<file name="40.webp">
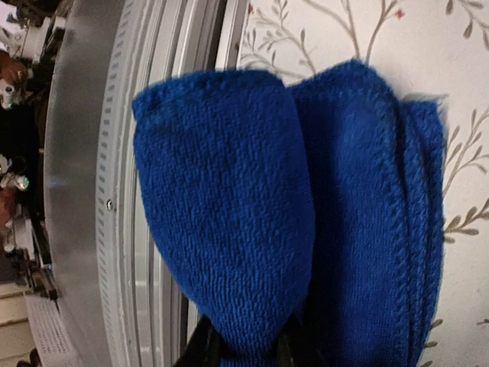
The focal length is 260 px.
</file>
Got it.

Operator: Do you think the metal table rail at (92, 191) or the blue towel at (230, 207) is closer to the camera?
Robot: blue towel
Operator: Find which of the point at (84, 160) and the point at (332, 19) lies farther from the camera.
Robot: point at (84, 160)
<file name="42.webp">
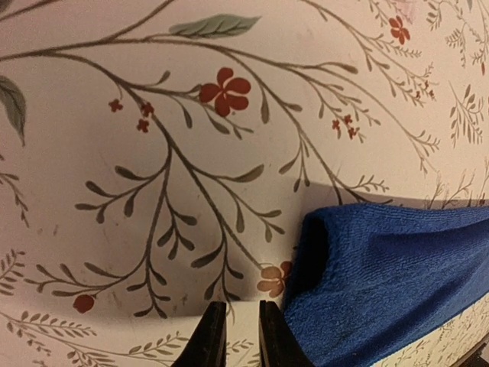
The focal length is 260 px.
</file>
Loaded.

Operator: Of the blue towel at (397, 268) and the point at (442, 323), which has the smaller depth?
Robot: blue towel at (397, 268)
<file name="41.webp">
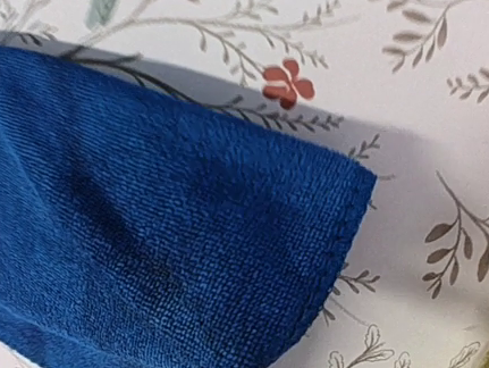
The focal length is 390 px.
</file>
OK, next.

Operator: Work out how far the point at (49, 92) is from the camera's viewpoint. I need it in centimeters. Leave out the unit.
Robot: 11.5
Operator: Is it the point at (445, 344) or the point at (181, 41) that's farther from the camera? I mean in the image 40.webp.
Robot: point at (181, 41)
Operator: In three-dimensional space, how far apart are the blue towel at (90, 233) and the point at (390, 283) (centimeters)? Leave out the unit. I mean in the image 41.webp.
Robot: 9.5
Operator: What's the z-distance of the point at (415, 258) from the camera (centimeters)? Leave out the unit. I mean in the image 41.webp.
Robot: 10.9
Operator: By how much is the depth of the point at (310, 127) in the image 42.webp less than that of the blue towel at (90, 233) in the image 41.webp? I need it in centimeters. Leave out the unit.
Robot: 2.3
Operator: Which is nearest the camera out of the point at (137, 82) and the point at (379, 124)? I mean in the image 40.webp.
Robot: point at (379, 124)
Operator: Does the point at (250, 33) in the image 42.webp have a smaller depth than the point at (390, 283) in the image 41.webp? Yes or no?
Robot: Yes.
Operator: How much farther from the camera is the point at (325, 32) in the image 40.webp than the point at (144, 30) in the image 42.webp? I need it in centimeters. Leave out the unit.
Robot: 2.8
